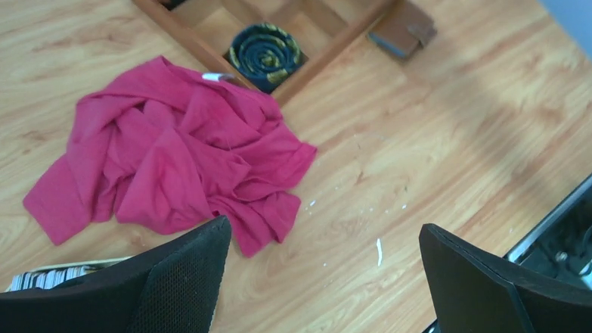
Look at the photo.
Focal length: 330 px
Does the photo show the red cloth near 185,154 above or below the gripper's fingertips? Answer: Above.
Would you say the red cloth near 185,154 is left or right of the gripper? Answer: Left.
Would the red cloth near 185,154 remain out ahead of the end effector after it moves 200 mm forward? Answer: No.
